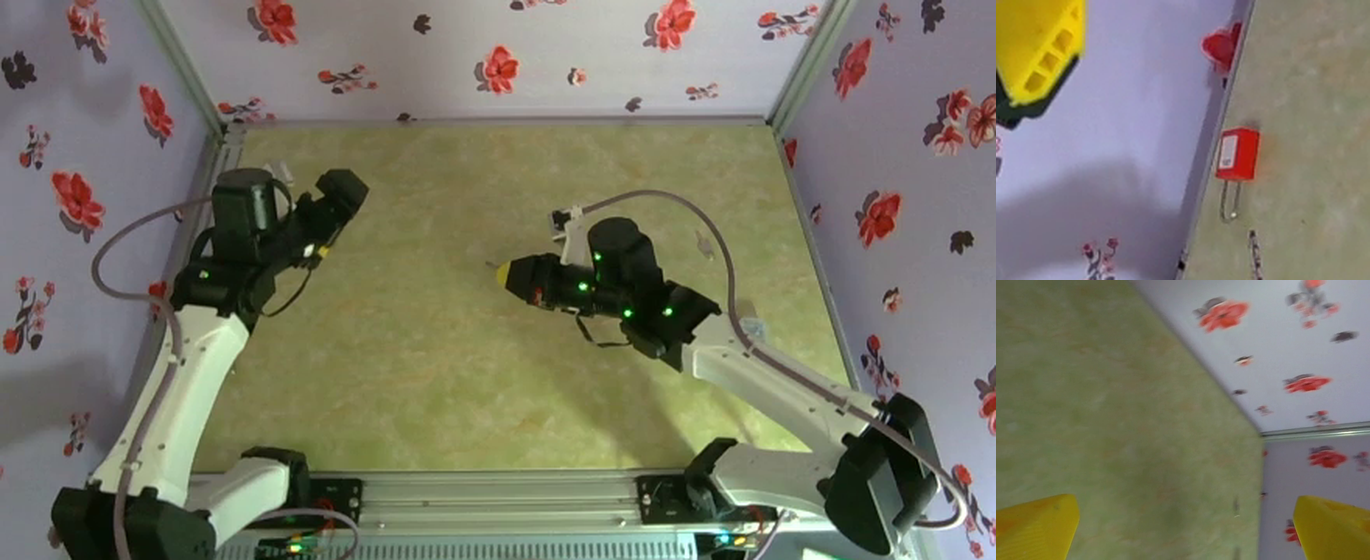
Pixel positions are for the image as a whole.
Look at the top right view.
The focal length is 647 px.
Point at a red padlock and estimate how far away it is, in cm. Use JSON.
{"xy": [1236, 154], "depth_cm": 58.2}
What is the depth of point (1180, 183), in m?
0.760
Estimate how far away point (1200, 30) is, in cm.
74.5
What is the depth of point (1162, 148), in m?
0.743
